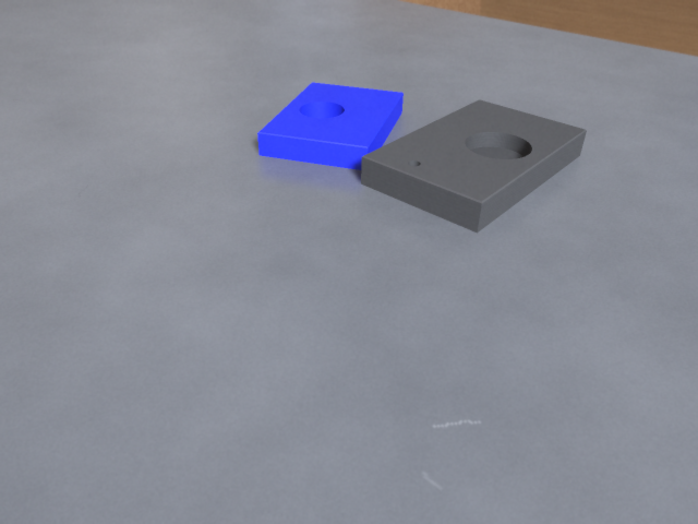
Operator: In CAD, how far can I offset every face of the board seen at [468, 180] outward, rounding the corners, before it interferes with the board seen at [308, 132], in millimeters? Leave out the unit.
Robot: 6
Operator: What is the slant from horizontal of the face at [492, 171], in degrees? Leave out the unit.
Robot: 0
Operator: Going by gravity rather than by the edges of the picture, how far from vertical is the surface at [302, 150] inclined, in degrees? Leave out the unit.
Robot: 0
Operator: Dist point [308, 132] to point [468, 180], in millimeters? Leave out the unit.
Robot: 76
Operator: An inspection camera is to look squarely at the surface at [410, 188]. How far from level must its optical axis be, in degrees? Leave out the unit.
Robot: 0
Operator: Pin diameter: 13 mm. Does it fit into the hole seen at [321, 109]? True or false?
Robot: True.
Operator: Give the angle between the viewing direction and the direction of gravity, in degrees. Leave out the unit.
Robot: 55
